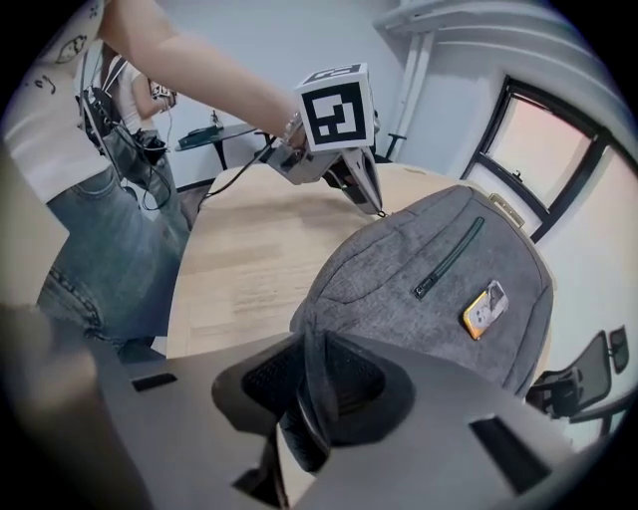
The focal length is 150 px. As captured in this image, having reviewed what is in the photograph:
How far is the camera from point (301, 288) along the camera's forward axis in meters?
0.176

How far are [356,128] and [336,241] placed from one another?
0.149 metres

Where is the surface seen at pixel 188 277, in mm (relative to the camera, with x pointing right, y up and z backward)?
(-179, -25, -168)

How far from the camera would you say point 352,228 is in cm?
24.5

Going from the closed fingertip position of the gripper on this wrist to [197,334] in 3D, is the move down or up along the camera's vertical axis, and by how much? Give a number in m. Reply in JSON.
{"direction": "down", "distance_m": 0.031}

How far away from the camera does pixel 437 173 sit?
0.518 m

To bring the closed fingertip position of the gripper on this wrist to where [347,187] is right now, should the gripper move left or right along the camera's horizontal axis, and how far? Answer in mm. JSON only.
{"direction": "right", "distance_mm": 44}

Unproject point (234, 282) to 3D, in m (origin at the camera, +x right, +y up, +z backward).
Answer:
(-0.105, -0.029, -0.173)

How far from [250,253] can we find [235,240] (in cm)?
3.9

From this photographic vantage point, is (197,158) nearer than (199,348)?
No

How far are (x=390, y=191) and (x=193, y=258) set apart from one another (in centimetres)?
43.3

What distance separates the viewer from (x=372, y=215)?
0.888 feet

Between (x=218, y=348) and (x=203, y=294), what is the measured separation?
0.230 feet

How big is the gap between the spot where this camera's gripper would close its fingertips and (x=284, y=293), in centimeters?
7.4

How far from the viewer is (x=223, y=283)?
17.0cm

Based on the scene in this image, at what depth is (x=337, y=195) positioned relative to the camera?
304mm

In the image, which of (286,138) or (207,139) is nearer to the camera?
(286,138)

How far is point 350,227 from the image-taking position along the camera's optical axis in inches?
9.69

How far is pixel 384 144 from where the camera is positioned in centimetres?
144.3

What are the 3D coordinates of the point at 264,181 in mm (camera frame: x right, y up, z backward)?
(-129, 185, -324)

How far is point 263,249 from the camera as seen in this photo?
8.11 inches

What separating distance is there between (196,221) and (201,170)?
214.8 centimetres

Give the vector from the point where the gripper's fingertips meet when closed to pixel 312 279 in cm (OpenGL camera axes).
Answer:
(-0.1, 2.8, -7.8)

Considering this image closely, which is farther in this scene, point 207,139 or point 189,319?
point 207,139

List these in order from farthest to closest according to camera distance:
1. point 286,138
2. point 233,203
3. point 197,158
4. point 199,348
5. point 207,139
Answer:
point 197,158, point 207,139, point 233,203, point 286,138, point 199,348

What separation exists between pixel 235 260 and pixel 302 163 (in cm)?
15.1

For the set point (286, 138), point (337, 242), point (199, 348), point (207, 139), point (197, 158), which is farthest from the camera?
point (197, 158)
